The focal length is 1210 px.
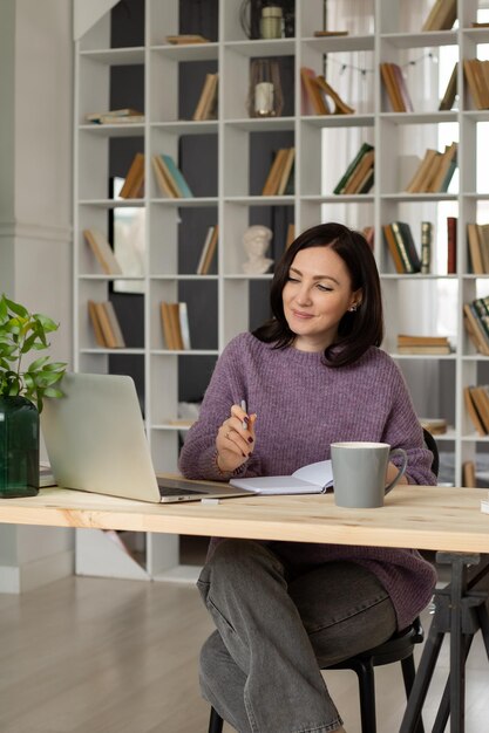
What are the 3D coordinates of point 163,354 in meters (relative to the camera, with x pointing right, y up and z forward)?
(-0.34, 0.05, 5.01)

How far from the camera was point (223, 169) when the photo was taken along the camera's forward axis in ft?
15.9

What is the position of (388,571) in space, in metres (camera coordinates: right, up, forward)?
(0.27, -0.38, 2.23)

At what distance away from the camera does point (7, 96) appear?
4.67 m

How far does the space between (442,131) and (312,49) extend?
3.61m

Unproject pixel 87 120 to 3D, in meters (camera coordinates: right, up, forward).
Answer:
(-0.66, 1.04, 5.05)

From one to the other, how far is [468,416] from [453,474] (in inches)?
61.6

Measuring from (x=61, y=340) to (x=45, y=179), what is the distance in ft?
2.17

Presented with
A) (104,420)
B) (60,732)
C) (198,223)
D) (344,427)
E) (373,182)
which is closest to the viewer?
(104,420)

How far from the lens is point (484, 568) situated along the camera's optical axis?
223cm

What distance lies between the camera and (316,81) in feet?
15.5

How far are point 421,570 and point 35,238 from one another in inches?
114

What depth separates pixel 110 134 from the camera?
201 inches

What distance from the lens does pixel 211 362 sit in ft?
23.9

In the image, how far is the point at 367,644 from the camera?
2.20 meters

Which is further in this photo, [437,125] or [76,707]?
[437,125]

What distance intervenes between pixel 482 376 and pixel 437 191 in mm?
3827

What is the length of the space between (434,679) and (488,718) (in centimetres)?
37

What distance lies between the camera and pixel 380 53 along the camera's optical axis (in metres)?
4.66

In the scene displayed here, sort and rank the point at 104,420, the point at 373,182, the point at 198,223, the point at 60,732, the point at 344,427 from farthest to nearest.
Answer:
the point at 198,223 > the point at 373,182 > the point at 60,732 > the point at 344,427 > the point at 104,420

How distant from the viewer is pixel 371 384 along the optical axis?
7.95 ft

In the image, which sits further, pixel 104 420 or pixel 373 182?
pixel 373 182

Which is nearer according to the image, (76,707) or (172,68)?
(76,707)
